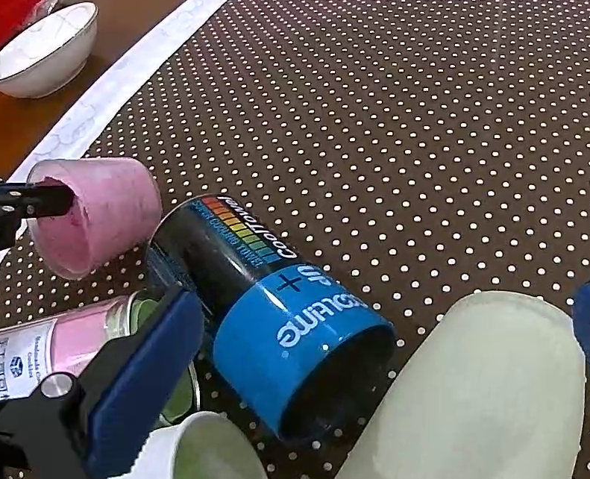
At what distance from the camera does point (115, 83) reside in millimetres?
435

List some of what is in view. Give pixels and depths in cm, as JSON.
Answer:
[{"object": "pale green cup", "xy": [473, 432], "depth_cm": 11.9}, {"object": "counter", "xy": [462, 115], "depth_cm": 29.4}]

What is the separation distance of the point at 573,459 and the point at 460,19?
38.3 centimetres

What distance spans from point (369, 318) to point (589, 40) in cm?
33.6

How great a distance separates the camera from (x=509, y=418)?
120 millimetres

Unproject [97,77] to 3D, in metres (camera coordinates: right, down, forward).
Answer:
(-0.229, -0.167, 0.462)

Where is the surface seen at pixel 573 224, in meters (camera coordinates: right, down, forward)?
(0.153, -0.004, 0.222)

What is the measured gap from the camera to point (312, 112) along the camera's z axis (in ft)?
1.089

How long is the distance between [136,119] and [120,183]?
154mm

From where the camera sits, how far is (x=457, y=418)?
0.407ft

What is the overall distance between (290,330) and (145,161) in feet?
0.765

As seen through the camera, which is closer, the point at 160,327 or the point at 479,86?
the point at 160,327

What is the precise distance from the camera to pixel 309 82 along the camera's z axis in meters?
0.357

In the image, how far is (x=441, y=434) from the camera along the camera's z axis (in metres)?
0.122

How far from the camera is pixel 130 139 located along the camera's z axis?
14.52 inches

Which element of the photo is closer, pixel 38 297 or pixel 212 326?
pixel 212 326

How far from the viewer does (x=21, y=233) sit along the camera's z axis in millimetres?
332

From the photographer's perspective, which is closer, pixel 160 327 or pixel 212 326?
pixel 160 327
